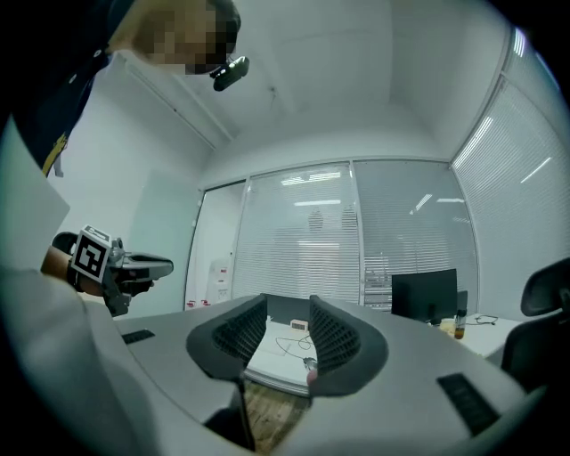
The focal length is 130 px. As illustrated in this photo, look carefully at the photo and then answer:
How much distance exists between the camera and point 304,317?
1042 millimetres

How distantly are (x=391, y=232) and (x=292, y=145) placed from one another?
1.621 metres

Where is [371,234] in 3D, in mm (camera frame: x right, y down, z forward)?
(765, 63, 1092)

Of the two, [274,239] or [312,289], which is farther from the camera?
[274,239]

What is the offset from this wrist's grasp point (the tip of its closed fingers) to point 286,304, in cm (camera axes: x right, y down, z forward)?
(0.5, 64.2, 102.3)

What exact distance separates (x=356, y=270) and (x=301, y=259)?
0.514m

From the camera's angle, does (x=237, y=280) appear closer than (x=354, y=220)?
No

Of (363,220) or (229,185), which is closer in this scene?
(363,220)

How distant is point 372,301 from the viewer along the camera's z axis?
0.929 metres

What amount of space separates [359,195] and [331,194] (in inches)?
11.07

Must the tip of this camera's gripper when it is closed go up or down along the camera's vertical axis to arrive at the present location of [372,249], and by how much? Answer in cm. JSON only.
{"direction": "down", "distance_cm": 14.0}

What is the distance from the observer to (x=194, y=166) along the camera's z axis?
6.930 ft

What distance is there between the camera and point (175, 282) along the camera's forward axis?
1.679 metres

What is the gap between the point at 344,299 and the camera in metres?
1.034

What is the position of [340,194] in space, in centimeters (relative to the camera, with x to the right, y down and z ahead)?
(56.1, -34.4, 132.1)

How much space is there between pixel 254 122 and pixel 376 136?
213.8 centimetres

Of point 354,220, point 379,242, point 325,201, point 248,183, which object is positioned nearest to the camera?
point 379,242

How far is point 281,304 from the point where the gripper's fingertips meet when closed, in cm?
122.3

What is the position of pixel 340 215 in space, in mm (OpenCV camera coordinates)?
(528, -115, 1260)

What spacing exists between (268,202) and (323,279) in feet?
3.461

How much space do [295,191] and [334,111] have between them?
1573 mm

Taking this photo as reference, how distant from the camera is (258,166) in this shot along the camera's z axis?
1.816 meters

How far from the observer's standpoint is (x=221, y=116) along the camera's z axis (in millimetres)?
1996

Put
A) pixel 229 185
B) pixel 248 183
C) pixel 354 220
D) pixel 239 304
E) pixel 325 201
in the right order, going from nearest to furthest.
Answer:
pixel 239 304
pixel 354 220
pixel 325 201
pixel 248 183
pixel 229 185

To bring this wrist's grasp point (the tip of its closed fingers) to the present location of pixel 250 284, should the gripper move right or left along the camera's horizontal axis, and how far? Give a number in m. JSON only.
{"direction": "left", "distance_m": 0.384}

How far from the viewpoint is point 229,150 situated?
2.263m

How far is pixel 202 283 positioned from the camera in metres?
1.748
